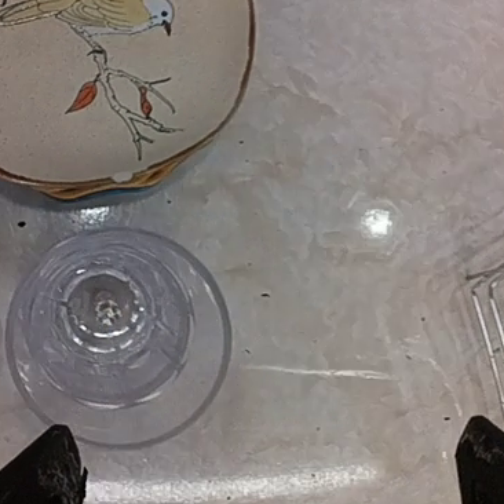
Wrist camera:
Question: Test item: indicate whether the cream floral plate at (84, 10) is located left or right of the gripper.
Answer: Left

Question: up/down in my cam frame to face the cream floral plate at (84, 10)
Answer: Up

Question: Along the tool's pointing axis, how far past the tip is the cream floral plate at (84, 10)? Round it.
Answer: Approx. 0.21 m

